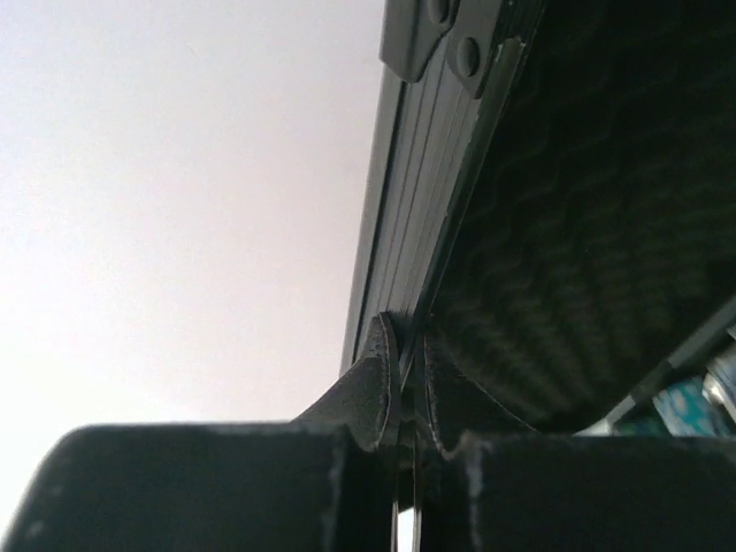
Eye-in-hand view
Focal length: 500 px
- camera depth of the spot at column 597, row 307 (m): 0.228
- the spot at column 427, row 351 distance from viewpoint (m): 0.113
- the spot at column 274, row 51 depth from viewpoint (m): 0.329
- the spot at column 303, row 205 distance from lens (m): 0.382
